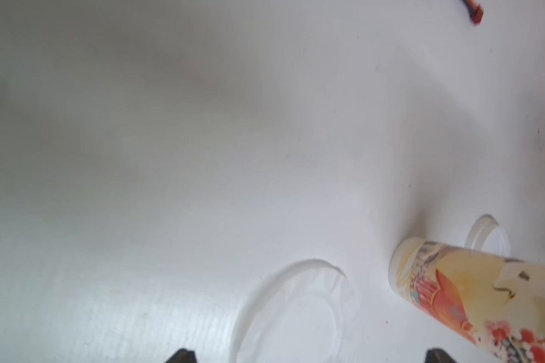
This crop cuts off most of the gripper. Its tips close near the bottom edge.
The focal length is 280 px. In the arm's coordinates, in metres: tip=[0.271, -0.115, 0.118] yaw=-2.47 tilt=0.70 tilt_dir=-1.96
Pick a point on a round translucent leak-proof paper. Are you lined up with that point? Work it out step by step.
Round translucent leak-proof paper: at (296, 344)
Where the gripper would land if it went straight down: (213, 266)
Error right in the picture ≈ 0.061 m
Error up in the picture ≈ -0.076 m
Picture right, in the arm's axes = (cos(yaw), sin(yaw)) = (cos(-2.47), sin(-2.47)) = (-0.783, -0.622)
Picture up, in the arm's axes = (-sin(yaw), cos(yaw)) = (0.622, -0.783)
Move = error right · picture right + error up · picture up = 0.061 · (-0.783, -0.622) + (-0.076) · (0.622, -0.783) = (-0.095, 0.022) m
Target = tip + move = (0.271, -0.115) + (-0.095, 0.022) = (0.176, -0.093) m
Length of the move = √((-0.095)² + 0.022²) = 0.098 m
Lined up (within 0.02 m)? 0.098 ≥ 0.02, so no
